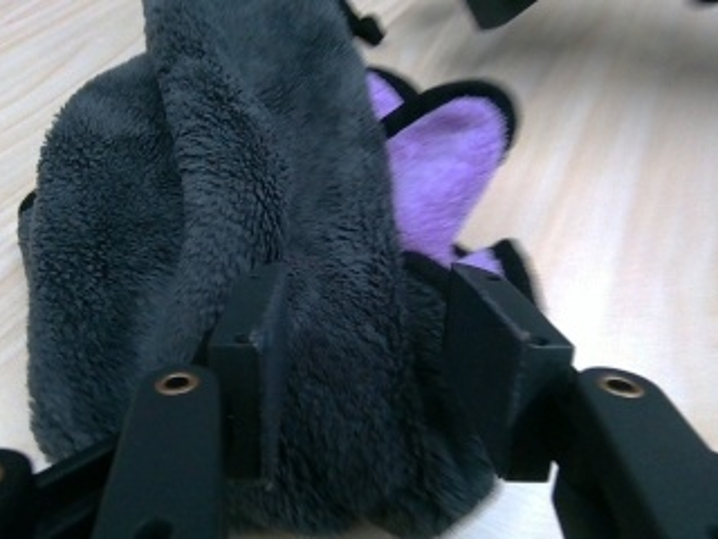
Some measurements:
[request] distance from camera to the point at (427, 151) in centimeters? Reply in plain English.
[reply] 15.5 centimetres.
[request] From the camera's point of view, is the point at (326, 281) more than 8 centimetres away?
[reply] yes
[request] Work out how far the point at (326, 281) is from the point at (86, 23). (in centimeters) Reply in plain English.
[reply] Estimated: 24.6 centimetres.
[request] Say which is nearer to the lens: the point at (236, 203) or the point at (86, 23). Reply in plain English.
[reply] The point at (236, 203) is nearer the lens.
